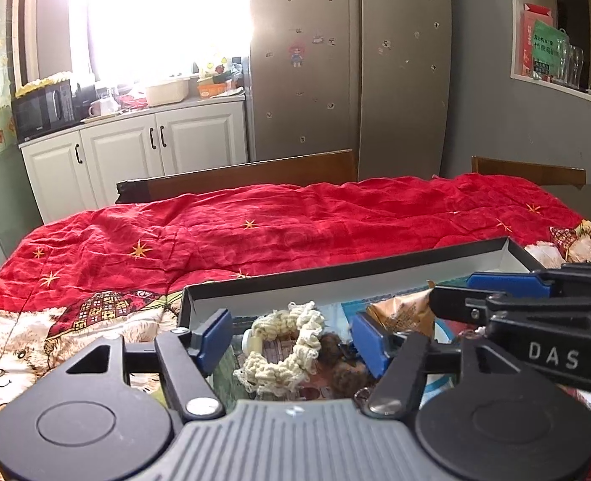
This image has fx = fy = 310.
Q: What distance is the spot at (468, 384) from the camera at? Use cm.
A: ~6.3cm
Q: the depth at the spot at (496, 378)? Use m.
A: ~0.063m
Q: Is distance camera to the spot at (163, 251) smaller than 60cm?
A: Yes
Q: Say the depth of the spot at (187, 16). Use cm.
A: ~149.5cm
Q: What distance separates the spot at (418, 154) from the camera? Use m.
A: ~1.370m
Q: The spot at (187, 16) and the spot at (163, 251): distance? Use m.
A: ~1.897m
